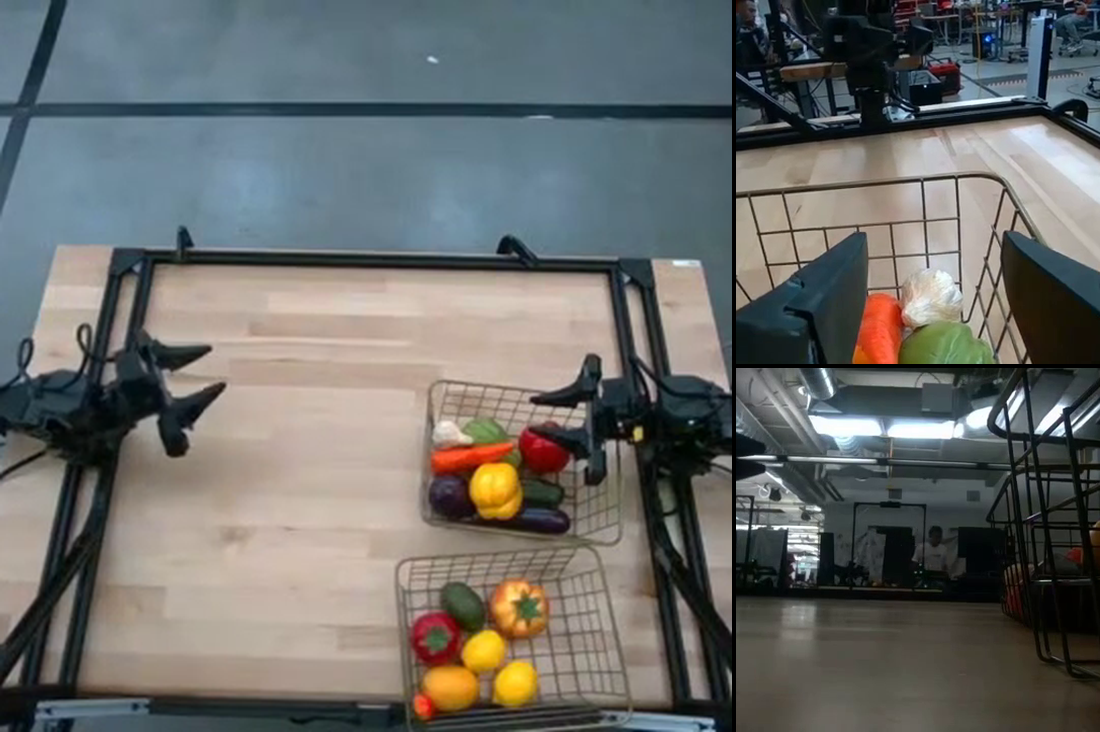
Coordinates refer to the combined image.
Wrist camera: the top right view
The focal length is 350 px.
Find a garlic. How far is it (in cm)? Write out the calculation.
Position in the image: (929, 295)
Opposite edges: (899, 304), (960, 291)
Size in pixels = √((960 − 899)² + (304 − 291)²) = 62 px
Actual size ≈ 3.6 cm
Distance from the camera = focal length × actual size ÷ size in pixels = 350 × 3.6 ÷ 62 = 20.3 cm
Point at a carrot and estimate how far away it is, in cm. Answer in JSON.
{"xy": [879, 332], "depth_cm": 17.6}
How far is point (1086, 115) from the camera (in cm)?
72.3
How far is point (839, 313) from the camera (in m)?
0.073
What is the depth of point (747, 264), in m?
0.385
